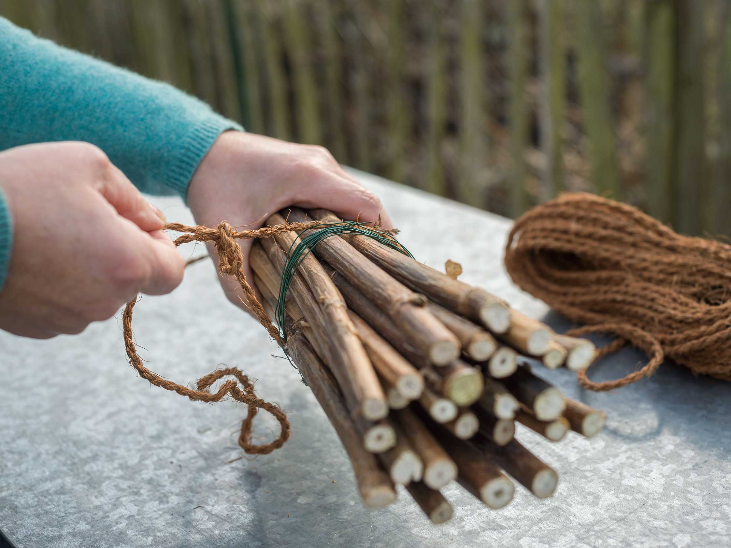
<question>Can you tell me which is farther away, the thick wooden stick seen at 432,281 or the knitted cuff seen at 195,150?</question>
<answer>The knitted cuff.</answer>
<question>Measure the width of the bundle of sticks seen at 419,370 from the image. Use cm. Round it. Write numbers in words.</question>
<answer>Nine centimetres.</answer>
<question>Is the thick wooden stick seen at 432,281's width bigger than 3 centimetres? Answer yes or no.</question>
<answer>No.</answer>
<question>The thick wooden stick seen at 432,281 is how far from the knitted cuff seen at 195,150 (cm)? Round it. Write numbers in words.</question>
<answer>Twenty centimetres.</answer>
